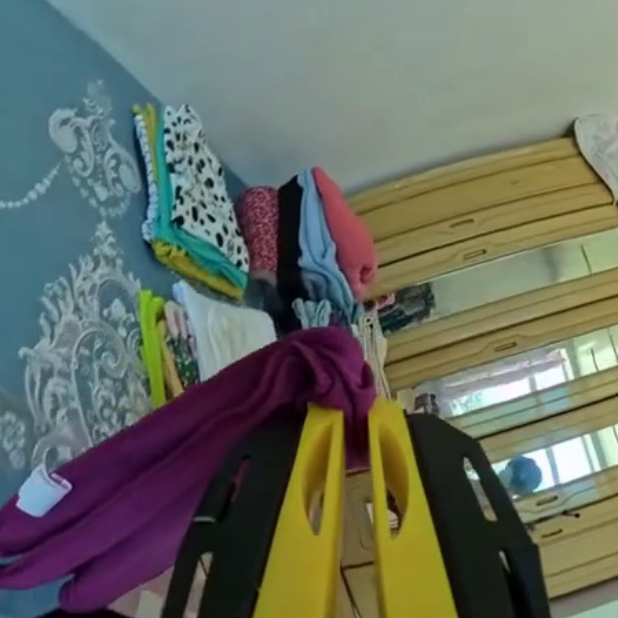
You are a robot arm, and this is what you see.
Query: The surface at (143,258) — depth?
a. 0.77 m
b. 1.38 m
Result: a
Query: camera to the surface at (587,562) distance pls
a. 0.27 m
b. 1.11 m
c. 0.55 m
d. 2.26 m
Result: b
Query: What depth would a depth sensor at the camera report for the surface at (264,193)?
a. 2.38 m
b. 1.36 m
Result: b
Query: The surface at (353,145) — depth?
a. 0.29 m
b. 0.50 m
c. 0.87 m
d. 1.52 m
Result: d
